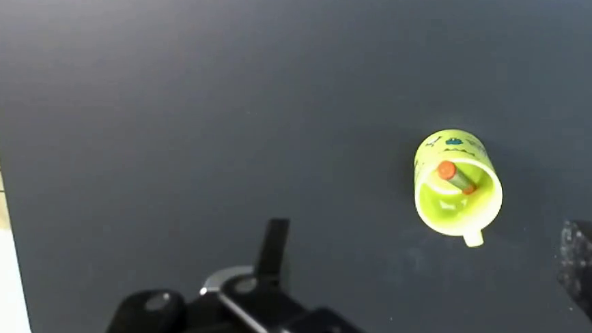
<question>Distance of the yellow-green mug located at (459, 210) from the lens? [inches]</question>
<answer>21.3 in</answer>
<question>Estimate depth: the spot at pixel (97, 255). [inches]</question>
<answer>29.1 in</answer>
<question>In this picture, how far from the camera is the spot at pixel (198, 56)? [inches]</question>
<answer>23.3 in</answer>
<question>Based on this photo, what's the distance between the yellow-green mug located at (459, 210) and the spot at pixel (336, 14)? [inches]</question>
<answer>9.9 in</answer>
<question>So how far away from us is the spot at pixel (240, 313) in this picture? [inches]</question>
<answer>4.2 in</answer>
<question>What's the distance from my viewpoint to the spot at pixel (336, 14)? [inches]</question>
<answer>21.4 in</answer>
